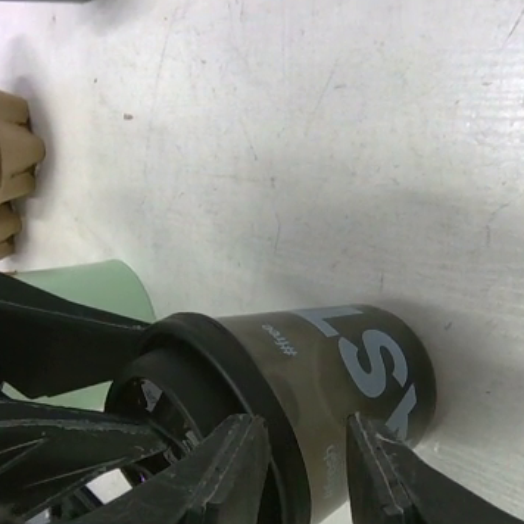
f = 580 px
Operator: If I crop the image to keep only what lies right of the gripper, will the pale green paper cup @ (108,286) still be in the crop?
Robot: No.
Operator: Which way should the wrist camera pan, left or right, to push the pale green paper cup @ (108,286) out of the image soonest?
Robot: Right.
